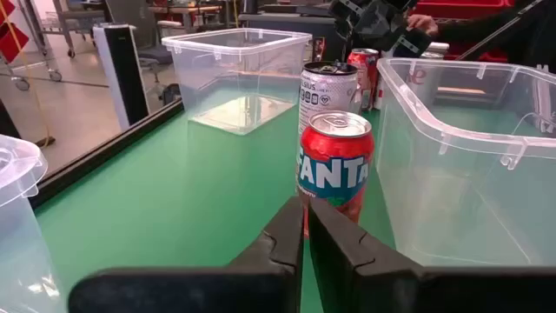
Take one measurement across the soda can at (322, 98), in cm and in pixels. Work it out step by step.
Physical span ≈ 5.0 cm
Edge pixels: (300, 98), (351, 100)
Span in pixels = √((351 - 300)² + (100 - 98)²) = 51 px
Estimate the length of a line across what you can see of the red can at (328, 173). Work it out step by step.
Physical span ≈ 6.0 cm
Edge pixels: (297, 173), (367, 173)
Span in pixels = 367 - 297 = 70 px
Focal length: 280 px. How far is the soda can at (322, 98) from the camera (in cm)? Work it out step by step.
Depth = focal length · physical span / span in pixels = 280 · 5.0 / 51 = 27.5 cm
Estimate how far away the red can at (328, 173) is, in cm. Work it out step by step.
Depth = focal length · physical span / span in pixels = 280 · 6.0 / 70 = 24.0 cm
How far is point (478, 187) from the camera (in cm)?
19.3
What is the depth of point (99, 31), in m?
1.281
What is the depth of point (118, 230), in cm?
29.1
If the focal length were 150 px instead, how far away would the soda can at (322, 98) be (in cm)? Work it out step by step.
Depth = focal length · physical span / span in pixels = 150 · 5.0 / 51 = 14.7 cm
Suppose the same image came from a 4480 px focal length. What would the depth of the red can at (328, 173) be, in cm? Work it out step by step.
Depth = focal length · physical span / span in pixels = 4480 · 6.0 / 70 = 384.0 cm
